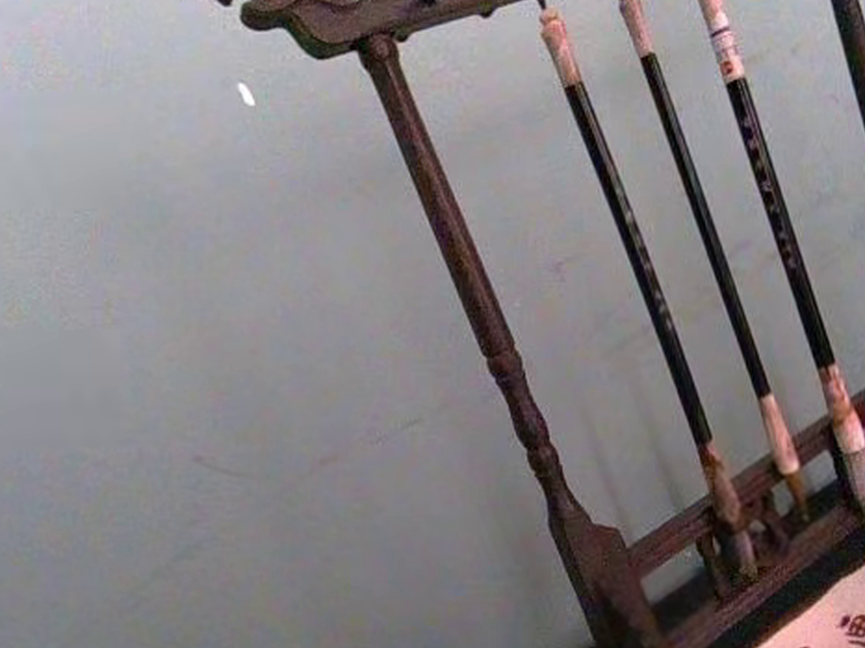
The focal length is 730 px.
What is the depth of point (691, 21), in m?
0.412
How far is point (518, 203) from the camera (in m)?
0.394
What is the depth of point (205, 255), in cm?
34.4
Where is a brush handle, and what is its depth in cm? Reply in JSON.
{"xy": [557, 41], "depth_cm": 25.4}
